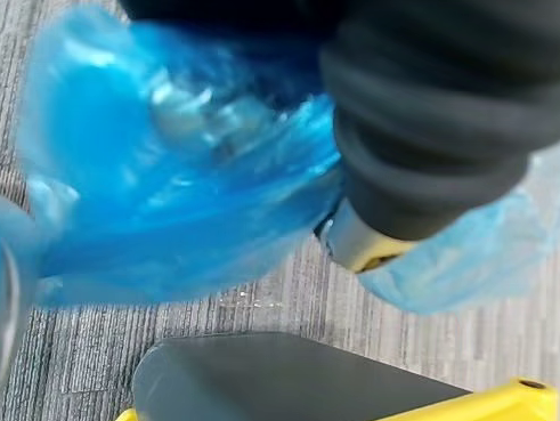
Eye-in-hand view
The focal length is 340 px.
The camera sees the point at (384, 216) at a depth of 7 centimetres.
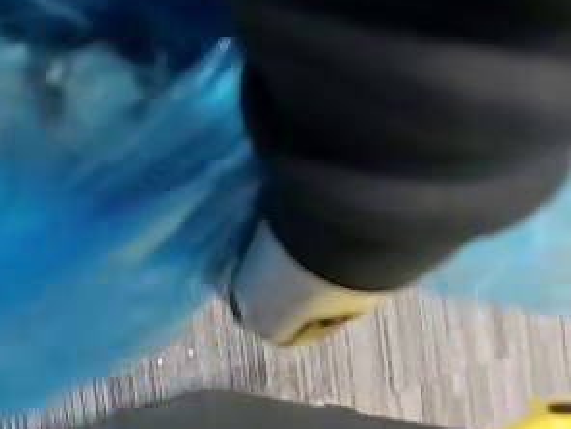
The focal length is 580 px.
The camera sees the point at (350, 300) at a depth of 9 centimetres.
